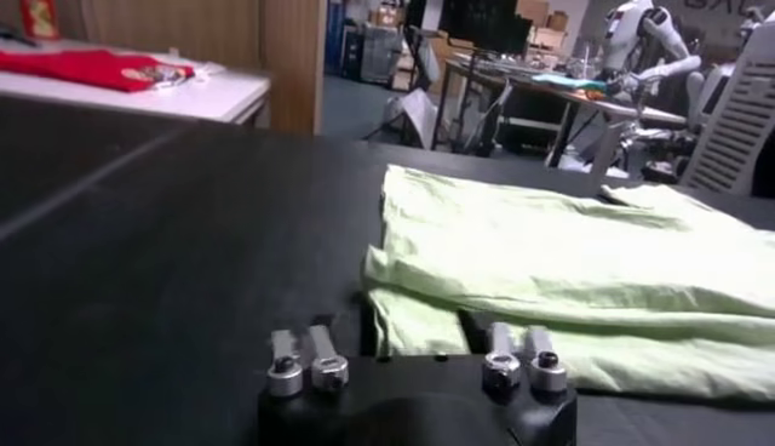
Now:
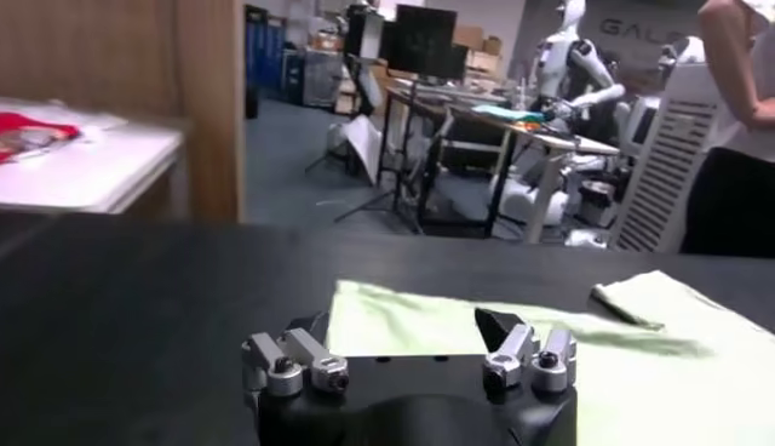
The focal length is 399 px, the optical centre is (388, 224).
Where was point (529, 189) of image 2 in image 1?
[585, 163]
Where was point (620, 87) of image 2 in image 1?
[696, 59]
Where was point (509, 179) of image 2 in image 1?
[565, 155]
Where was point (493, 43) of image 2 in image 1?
[559, 18]
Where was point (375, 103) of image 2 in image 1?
[433, 77]
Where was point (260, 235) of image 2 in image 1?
[348, 145]
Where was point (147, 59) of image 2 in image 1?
[237, 20]
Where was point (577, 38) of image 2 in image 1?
[651, 5]
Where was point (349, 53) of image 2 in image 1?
[410, 25]
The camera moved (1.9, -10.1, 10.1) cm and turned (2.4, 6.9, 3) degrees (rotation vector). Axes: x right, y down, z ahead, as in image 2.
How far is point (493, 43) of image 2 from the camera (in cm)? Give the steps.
In image 1: (559, 18)
Lens distortion: small
With the camera's turn undone = (559, 18) rotated by (-2.4, -6.9, -3) degrees = (492, 40)
Shift in y = 40 − 43 = -3 px, too small to triangulate
Estimated depth ≈ 680.6 cm
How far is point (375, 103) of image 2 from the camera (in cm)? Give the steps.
In image 1: (433, 77)
Lens distortion: small
With the camera's turn undone = (433, 77) rotated by (-2.4, -6.9, -3) degrees = (377, 96)
Shift in y = 96 − 103 = -7 px, too small to triangulate
Estimated depth ≈ 382.6 cm
